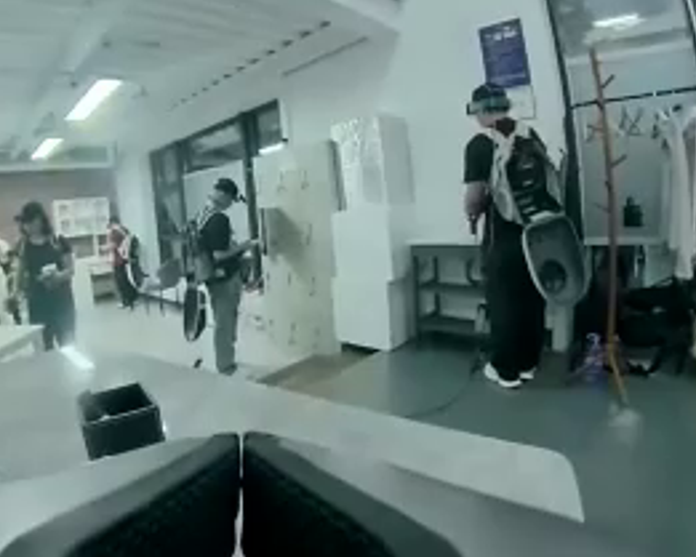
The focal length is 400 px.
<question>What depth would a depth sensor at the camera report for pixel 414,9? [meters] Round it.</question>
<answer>2.7 m</answer>
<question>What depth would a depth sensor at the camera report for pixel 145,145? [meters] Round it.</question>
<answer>4.3 m</answer>
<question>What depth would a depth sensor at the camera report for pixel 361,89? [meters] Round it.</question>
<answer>3.2 m</answer>
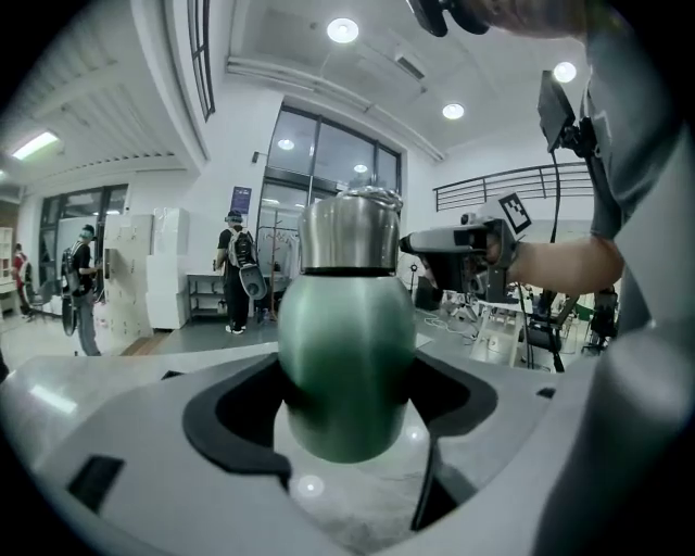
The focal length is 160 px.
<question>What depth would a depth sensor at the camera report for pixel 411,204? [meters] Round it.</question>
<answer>4.3 m</answer>
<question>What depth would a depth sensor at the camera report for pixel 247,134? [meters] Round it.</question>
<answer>2.1 m</answer>
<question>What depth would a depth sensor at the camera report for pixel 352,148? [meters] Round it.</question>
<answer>3.5 m</answer>
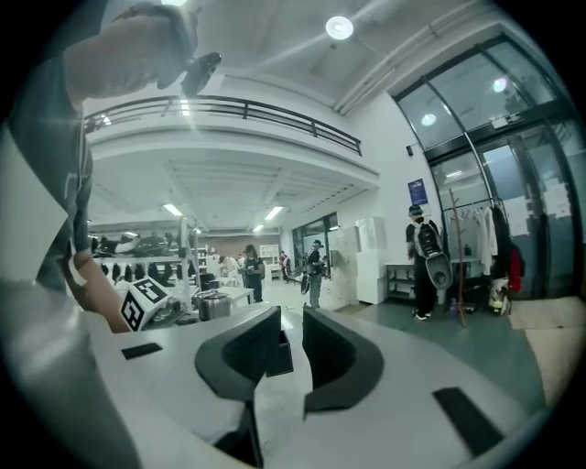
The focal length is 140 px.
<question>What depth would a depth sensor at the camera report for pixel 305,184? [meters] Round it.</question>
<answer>3.0 m</answer>
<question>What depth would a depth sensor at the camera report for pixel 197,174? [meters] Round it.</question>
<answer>2.1 m</answer>
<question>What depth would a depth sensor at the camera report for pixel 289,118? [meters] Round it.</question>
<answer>2.0 m</answer>
